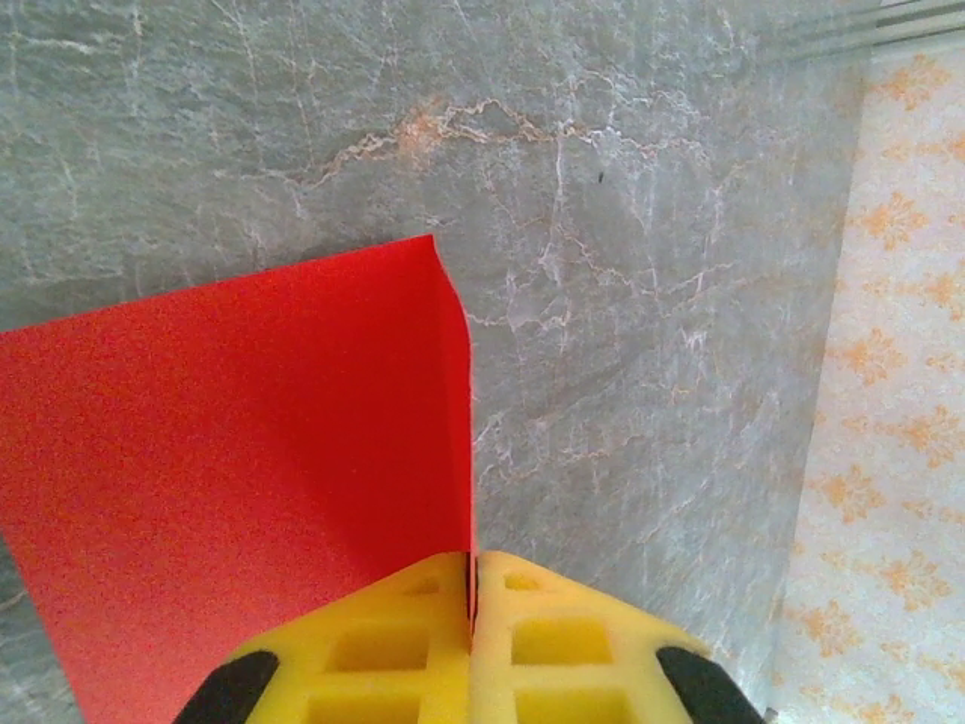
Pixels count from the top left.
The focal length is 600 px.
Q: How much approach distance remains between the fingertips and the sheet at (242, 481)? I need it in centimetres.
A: 2.0
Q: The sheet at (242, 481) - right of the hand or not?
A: no
